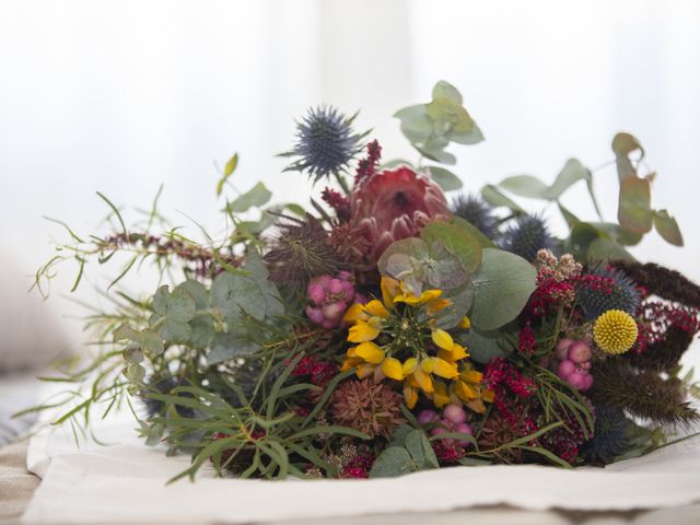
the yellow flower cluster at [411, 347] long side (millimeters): 96
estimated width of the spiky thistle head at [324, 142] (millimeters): 44
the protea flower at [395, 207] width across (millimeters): 59
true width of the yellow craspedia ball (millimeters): 27
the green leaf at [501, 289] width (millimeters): 49
